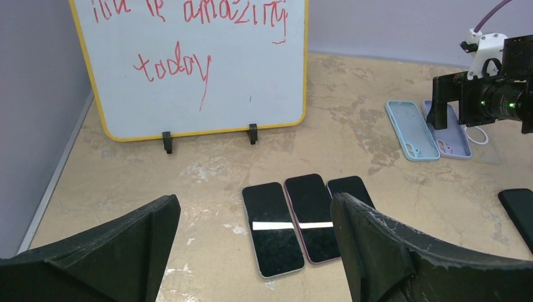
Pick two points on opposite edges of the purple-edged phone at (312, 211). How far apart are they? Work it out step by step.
Actual span ≈ 14.3 cm
Edge pixels: (302, 176), (326, 260)
Span in the image = √((326 - 302)² + (260 - 176)²) = 87 px
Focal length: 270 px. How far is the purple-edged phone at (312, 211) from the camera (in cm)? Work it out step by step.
Distance = focal length · actual span / span in the image = 270 · 14.3 / 87 = 44.4 cm
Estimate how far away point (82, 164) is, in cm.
44.3
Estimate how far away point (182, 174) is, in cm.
45.7
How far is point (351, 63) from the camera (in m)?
0.67
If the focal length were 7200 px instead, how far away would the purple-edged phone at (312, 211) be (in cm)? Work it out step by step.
Distance = focal length · actual span / span in the image = 7200 · 14.3 / 87 = 1183.4 cm
